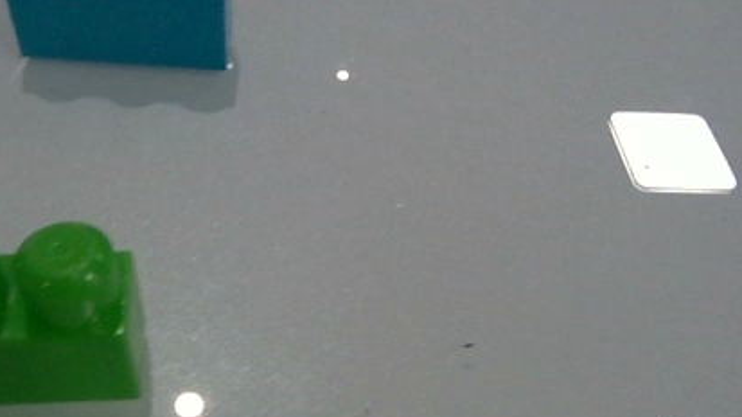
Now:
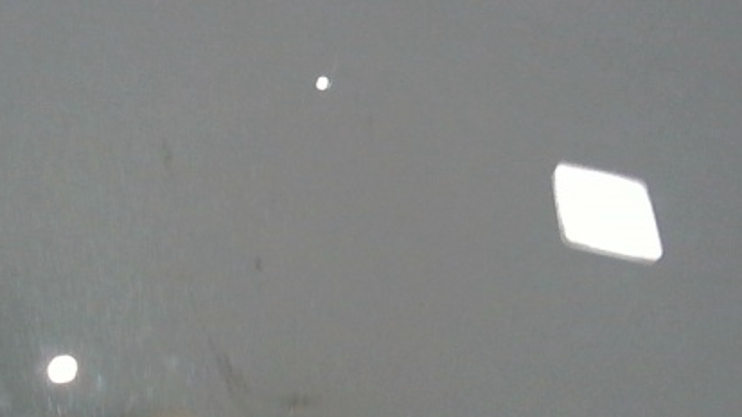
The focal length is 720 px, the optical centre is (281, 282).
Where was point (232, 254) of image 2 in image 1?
out of view
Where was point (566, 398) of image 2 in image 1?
out of view
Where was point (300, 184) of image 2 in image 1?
out of view
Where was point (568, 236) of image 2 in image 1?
out of view
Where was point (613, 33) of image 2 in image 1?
out of view
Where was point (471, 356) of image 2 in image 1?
out of view
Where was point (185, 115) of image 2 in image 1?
out of view
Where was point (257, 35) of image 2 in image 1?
out of view
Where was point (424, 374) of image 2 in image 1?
out of view
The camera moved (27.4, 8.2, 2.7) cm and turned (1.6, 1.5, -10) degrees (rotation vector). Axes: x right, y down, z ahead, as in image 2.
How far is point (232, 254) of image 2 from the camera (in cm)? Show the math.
In image 1: out of view, so can't triangulate
Depth ~ 24.8 cm
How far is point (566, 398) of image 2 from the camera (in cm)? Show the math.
In image 1: out of view, so can't triangulate
Depth ~ 23.4 cm
